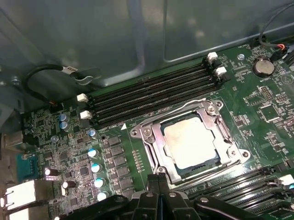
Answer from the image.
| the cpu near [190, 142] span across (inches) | 2 |
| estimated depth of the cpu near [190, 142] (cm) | 17 |
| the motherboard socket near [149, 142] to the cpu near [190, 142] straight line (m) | 0.04 |
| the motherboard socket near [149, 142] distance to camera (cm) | 18 |
